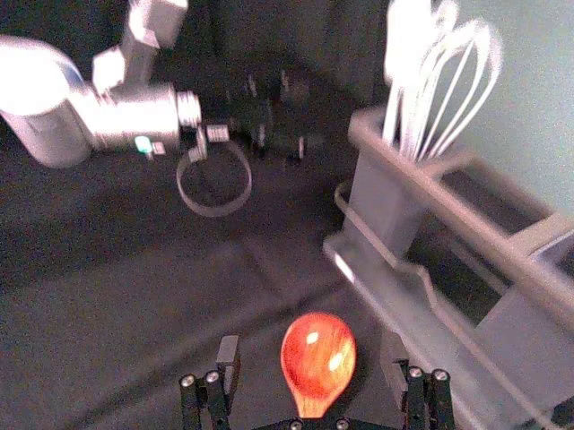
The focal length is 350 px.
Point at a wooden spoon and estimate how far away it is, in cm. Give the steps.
Position in the image: (317, 349)
Opposite edges: (282, 365), (354, 365)
Apparent size = 354 - 282 = 72 px
Physical size ~ 5.8 cm
Depth = focal length * physical size / apparent size = 350 * 5.8 / 72 = 28.2 cm
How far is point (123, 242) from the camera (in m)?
0.396
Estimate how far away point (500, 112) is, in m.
0.761
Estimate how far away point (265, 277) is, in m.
0.373
